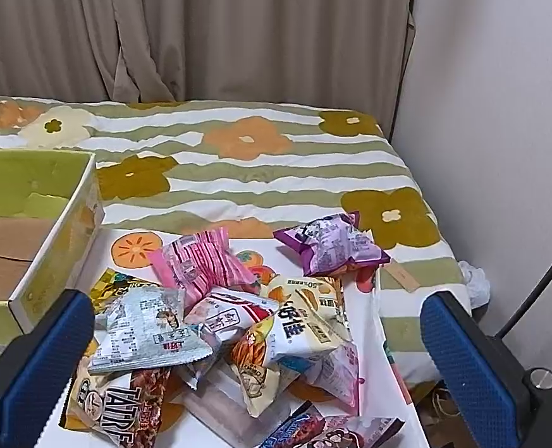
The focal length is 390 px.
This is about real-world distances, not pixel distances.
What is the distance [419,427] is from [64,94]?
1774mm

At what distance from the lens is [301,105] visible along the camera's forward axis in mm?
1479

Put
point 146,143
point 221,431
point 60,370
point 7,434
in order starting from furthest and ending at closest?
point 146,143 → point 221,431 → point 60,370 → point 7,434

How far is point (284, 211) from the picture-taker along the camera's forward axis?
3.173 feet

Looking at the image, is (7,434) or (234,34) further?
(234,34)

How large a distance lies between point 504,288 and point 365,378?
0.648 m

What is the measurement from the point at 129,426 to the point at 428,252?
0.729 metres

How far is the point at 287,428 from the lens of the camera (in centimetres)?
32.9

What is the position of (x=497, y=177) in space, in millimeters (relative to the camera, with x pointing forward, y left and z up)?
(900, -584, 108)

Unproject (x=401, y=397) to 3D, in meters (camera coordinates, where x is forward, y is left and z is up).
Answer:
(0.353, -0.127, -0.178)

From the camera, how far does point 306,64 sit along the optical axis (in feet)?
4.909

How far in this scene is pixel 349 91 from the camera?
1.562 m

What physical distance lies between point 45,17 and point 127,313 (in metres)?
1.515

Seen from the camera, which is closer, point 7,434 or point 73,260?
point 7,434

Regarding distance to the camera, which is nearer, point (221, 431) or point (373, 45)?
point (221, 431)

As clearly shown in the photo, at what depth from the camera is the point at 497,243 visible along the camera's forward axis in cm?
90.5

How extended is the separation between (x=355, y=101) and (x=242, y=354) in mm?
1417

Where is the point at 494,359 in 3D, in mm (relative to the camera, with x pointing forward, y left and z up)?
(86, -57, -37)

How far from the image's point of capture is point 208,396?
365 mm

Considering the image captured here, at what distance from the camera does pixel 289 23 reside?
1.393 m

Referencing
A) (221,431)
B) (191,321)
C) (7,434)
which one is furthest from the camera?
(191,321)

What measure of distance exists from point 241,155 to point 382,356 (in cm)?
88.0

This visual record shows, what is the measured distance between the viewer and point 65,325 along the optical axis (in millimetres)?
96
